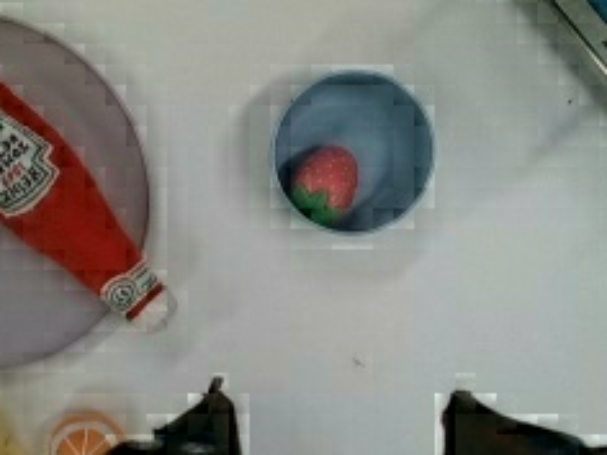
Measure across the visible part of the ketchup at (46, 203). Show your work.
Real size ≈ 6.2 cm
Edges: (17, 235), (82, 166)
Size in the image = √((82 − 17)² + (235 − 166)²) = 95 px
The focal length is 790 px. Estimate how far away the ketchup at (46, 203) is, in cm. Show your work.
Distance from the camera = focal length × real size / size in the image = 790 × 6.2 / 95 = 51.6 cm
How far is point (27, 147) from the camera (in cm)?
50.6
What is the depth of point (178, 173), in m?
0.56
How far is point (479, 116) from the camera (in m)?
0.57
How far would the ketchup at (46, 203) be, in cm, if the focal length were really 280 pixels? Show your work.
Distance from the camera = focal length × real size / size in the image = 280 × 6.2 / 95 = 18.3 cm
